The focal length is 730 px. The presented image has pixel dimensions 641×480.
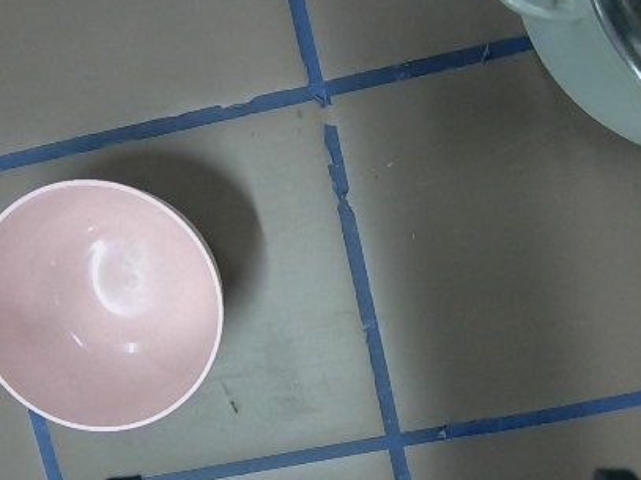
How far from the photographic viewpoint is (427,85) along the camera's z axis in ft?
1.469

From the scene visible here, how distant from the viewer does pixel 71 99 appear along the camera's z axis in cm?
46.2

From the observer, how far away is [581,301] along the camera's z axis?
46.7 cm

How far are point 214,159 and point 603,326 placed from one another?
0.884 ft

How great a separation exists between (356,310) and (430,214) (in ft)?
0.258

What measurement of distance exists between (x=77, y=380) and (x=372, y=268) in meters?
0.197

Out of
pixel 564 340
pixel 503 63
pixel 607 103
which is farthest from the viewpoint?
pixel 564 340

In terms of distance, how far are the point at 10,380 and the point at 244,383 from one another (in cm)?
14.7

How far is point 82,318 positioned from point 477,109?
0.927 ft

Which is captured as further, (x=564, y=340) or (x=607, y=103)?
(x=564, y=340)

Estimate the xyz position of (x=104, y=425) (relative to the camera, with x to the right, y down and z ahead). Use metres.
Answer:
(-0.126, 0.109, 0.426)

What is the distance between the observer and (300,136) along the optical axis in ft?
1.502

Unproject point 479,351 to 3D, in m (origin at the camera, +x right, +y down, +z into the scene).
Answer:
(0.103, 0.073, 0.477)

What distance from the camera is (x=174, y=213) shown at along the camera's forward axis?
39.7 cm

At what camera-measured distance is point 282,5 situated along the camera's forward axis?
444 mm

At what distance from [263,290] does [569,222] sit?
198 millimetres

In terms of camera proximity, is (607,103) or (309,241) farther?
(309,241)

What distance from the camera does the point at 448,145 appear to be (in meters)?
0.454

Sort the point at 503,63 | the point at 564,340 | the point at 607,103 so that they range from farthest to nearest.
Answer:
1. the point at 564,340
2. the point at 503,63
3. the point at 607,103

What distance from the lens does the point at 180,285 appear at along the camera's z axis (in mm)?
460

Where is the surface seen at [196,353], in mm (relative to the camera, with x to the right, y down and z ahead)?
(-75, 68, 438)

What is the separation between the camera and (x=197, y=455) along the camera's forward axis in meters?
0.502
